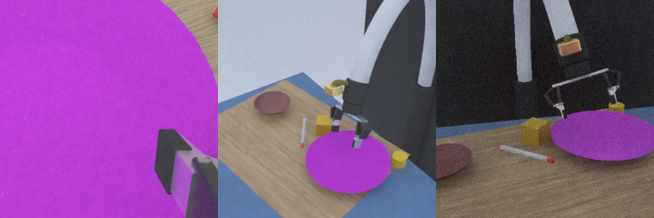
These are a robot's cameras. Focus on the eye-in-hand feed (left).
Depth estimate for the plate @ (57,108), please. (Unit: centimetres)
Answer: Looks like 20.9 centimetres.
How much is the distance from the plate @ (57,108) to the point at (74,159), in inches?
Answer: Approximately 1.6 inches.
